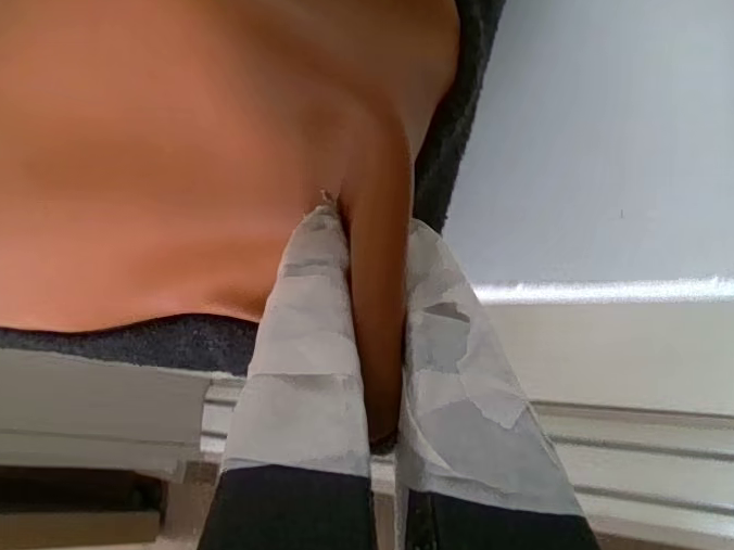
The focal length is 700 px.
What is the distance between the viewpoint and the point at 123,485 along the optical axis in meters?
0.964

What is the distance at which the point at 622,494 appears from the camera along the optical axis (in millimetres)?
619

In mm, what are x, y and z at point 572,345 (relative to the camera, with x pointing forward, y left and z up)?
(646, -181, -63)

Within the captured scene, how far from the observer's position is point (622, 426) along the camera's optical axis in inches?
24.56

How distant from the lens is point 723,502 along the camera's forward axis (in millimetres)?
580

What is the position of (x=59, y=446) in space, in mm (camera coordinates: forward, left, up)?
(691, 317, -177)

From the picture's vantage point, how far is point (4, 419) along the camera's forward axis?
2.114 feet

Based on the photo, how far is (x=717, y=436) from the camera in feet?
1.930

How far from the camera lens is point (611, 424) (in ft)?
2.058

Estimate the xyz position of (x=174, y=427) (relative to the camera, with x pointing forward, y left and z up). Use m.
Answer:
(0.818, 0.231, -0.183)

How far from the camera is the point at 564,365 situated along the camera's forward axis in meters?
0.649

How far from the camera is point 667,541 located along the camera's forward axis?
601mm
